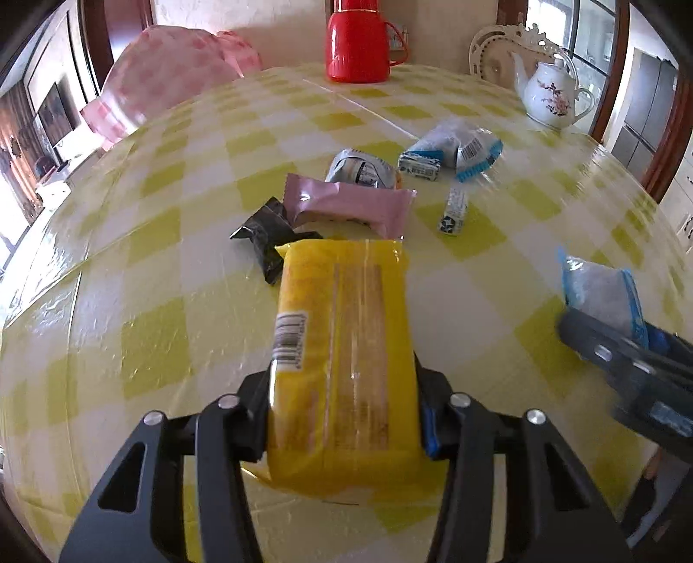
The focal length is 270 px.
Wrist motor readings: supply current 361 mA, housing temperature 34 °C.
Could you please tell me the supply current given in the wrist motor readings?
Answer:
The supply current is 361 mA.
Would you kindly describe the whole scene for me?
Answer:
A robot gripper is holding a packaged item above a table covered with a checked, shiny tablecloth. Several small wrapped items lie further along the table, with a jug and a floral teapot near the far edge. Chairs and parts of a home interior are visible in the background.
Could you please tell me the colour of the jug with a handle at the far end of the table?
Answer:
Bright red.
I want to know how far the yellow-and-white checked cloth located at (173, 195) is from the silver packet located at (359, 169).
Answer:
Roughly 18.7 cm.
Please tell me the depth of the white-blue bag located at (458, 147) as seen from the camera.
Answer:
Roughly 19.4 cm.
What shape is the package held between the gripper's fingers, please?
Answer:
The package is roughly rectangular, with its length running away from the camera.
